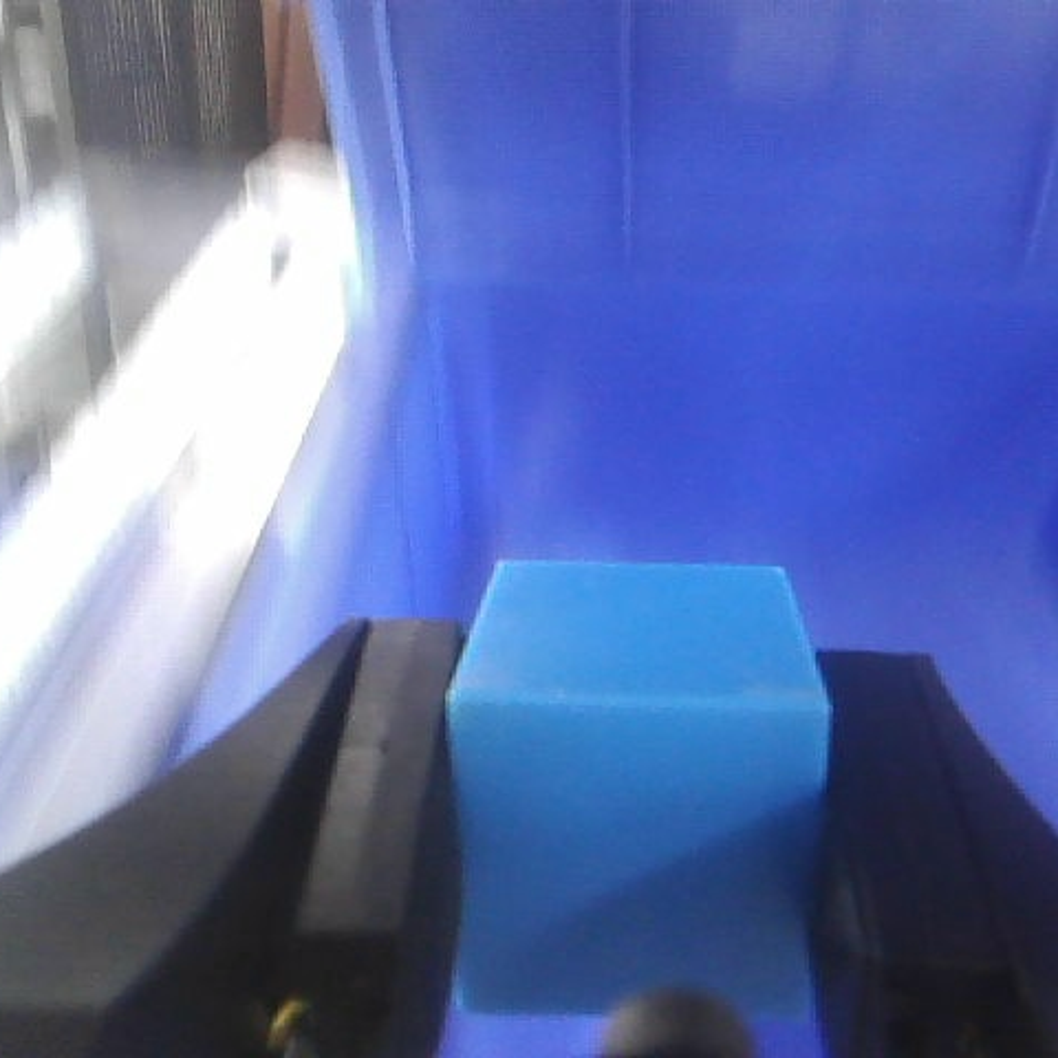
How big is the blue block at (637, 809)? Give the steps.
True size: about 4.2 cm
Opposite edges: (636, 987), (640, 564)
Size in pixels = sqrt((640 - 636)^2 + (987 - 564)^2) = 423 px
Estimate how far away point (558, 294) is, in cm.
48.8
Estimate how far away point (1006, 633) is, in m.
0.535
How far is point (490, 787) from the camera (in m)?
0.099
